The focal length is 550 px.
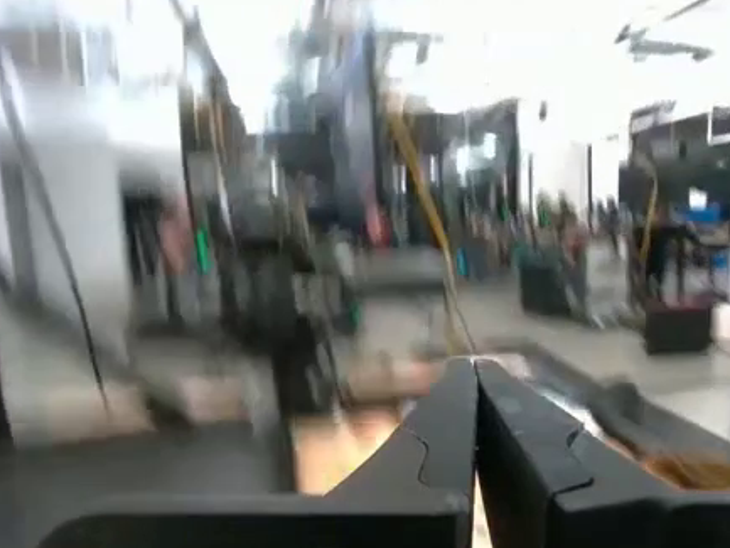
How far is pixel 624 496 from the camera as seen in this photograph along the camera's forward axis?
0.178 ft

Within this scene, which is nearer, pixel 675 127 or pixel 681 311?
pixel 681 311

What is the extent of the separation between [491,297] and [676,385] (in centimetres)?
205.0

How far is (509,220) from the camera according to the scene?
4.83m

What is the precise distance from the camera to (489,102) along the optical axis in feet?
15.26

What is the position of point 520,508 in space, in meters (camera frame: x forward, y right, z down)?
(0.076, 0.022, 0.034)

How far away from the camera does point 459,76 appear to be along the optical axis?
4.62m

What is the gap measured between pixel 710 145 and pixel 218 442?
203.35 inches

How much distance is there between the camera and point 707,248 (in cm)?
444.7

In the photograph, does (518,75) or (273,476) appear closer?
(273,476)

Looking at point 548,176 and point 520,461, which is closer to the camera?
point 520,461

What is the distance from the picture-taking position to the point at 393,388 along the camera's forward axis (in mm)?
824

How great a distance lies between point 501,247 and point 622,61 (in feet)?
6.24

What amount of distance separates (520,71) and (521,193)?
3.397 feet

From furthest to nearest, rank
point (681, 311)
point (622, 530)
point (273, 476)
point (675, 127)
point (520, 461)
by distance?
point (675, 127)
point (681, 311)
point (273, 476)
point (520, 461)
point (622, 530)

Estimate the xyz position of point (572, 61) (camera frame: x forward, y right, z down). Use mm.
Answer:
(4532, 1784, -1827)

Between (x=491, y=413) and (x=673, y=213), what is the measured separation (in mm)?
5258

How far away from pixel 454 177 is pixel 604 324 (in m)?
1.85

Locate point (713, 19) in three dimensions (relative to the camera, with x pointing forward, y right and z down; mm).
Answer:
(4263, 2916, -2135)

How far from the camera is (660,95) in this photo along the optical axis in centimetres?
453.8

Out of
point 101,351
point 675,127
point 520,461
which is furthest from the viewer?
point 675,127

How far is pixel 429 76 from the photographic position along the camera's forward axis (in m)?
4.64

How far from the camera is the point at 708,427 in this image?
2.52 meters
